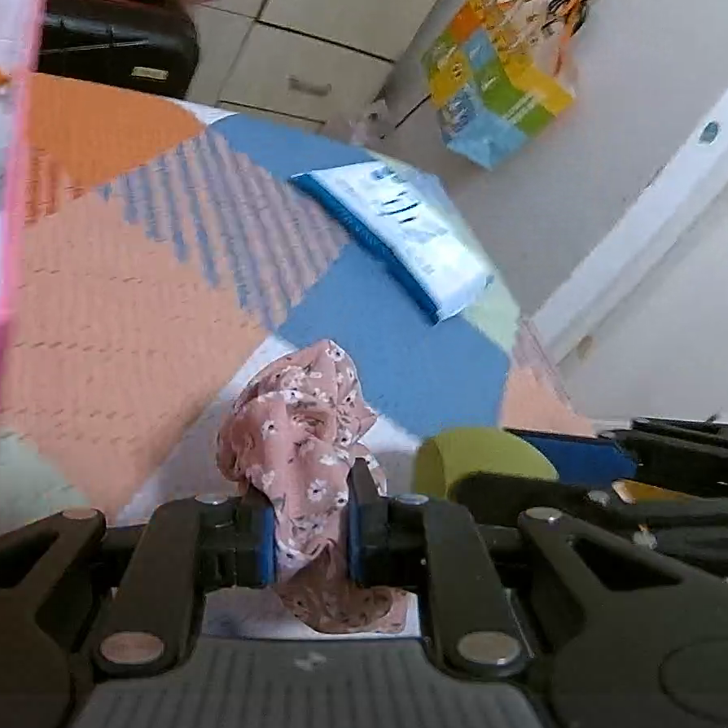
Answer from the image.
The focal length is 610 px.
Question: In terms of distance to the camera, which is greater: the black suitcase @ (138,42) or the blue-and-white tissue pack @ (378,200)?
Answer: The black suitcase.

